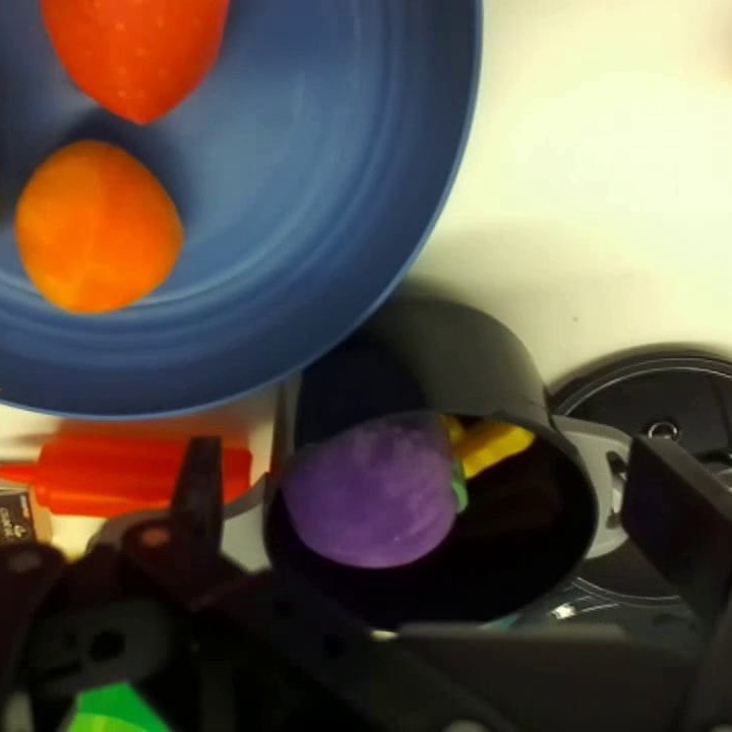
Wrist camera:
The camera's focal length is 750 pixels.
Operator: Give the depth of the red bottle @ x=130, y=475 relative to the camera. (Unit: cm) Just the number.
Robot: 32.7
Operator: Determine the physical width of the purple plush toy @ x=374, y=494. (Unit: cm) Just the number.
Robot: 6.2
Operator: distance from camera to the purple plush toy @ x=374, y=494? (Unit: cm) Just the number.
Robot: 25.4
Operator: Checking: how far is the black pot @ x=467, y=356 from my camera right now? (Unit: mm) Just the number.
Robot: 257
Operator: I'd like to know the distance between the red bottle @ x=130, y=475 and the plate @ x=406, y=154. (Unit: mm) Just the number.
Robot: 177
